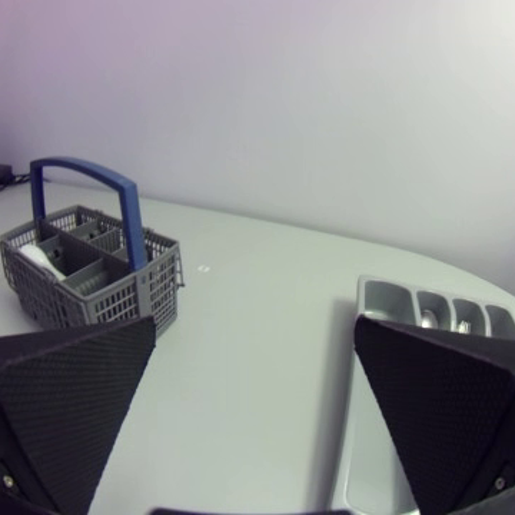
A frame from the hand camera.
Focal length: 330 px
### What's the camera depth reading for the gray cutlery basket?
340mm

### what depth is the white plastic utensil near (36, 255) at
333mm

